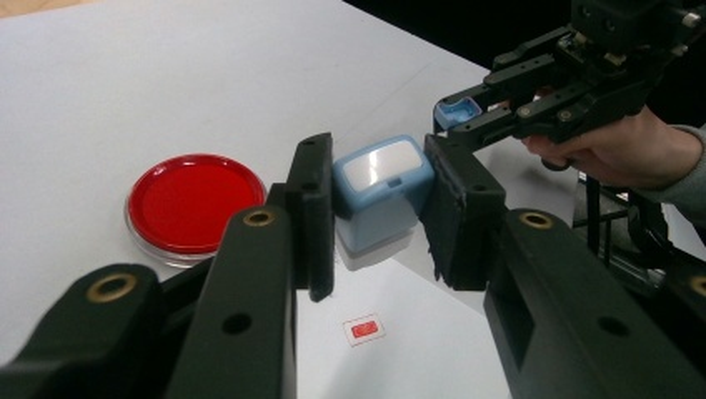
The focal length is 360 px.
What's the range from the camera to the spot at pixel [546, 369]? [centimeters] Somewhere near 5.6 centimeters.
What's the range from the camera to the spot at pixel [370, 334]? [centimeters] Roughly 19.8 centimeters from the viewpoint.
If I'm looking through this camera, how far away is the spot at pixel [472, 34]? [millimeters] 655 millimeters, roughly.
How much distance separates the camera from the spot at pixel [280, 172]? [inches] Around 10.4 inches.
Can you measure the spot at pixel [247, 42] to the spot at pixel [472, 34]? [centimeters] I'd say 45.0 centimeters.
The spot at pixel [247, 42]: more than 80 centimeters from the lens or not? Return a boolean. false
